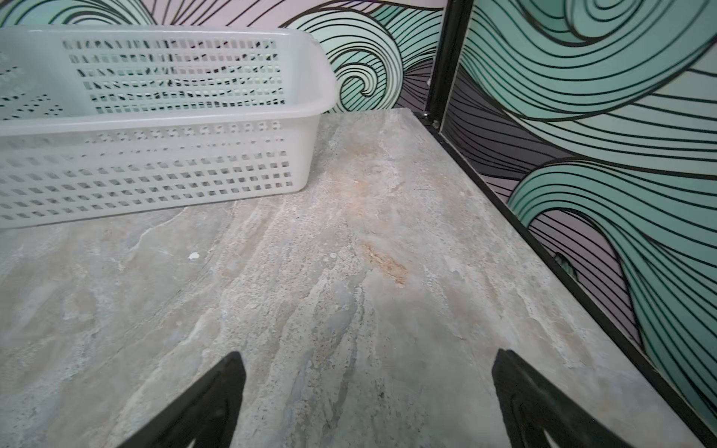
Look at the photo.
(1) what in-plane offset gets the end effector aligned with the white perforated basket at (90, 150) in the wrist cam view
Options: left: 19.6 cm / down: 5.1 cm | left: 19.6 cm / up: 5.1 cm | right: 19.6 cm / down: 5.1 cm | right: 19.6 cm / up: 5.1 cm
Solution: left: 19.6 cm / up: 5.1 cm
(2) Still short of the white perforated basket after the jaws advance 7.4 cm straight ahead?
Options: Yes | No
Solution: Yes
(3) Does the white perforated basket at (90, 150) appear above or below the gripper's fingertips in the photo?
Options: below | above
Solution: above
